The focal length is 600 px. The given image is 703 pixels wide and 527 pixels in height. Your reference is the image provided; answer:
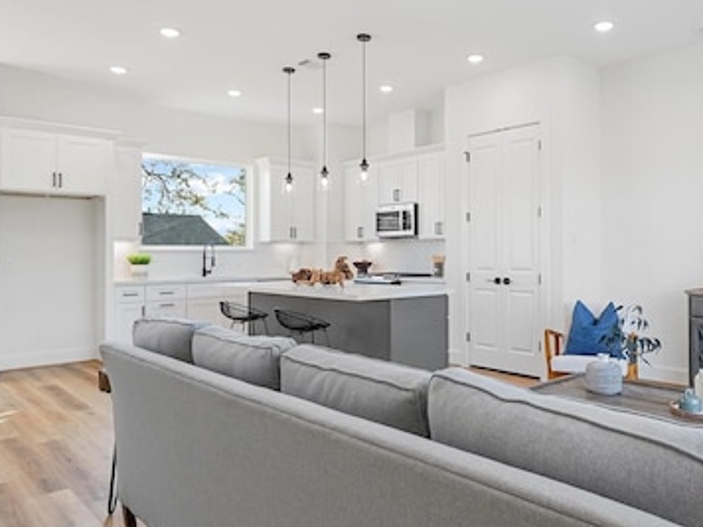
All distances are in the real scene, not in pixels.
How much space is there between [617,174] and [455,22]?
221cm

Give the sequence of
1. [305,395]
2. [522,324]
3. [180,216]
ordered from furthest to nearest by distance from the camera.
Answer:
[180,216] > [522,324] > [305,395]

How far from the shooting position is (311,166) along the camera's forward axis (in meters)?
8.15

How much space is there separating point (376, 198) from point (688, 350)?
411cm

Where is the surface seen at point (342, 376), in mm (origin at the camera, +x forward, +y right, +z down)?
(1640, -16, 306)

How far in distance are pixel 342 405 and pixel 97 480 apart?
2.29 m

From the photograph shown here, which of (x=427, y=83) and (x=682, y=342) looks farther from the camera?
(x=427, y=83)

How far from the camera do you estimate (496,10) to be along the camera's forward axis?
4.32 m

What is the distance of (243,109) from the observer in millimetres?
7518

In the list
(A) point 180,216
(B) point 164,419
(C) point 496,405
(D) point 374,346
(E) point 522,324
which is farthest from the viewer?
(A) point 180,216

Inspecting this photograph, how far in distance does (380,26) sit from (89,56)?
2.73 m

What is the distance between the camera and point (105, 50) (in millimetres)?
5491

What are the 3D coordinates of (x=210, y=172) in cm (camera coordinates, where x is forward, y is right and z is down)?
(786, -174, -115)

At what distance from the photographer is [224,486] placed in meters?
1.80

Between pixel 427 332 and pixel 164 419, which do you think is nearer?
pixel 164 419

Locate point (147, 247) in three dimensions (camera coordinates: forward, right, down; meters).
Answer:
(7.33, -2.34, -0.18)

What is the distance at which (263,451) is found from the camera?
5.21 ft

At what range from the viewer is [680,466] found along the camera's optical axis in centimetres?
88

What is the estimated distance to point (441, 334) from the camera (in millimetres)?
4955

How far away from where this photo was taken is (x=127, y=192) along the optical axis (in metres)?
6.95

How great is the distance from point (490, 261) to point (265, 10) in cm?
307

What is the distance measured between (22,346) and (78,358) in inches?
21.3

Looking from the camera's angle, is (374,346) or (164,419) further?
(374,346)
